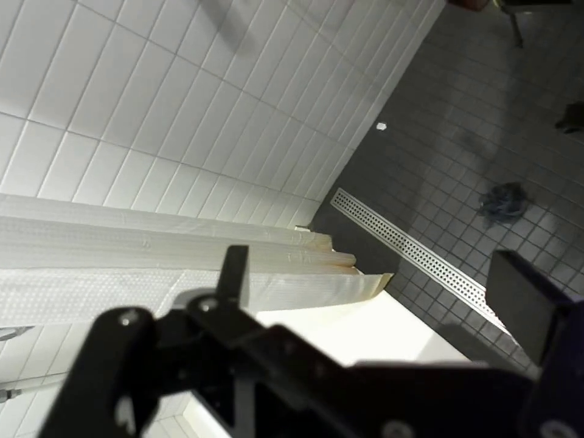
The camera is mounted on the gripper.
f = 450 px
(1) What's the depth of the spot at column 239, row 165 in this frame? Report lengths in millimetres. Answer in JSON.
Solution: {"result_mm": 1307}
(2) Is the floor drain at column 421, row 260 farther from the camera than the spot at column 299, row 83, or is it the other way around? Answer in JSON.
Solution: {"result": "floor drain at column 421, row 260"}
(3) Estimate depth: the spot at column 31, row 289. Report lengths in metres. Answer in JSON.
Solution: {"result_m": 0.615}
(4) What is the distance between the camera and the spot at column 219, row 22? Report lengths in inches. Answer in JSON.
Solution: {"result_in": 38.5}
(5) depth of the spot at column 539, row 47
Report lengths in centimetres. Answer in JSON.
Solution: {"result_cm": 143.9}
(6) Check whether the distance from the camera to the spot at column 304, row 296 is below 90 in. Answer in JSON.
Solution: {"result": true}
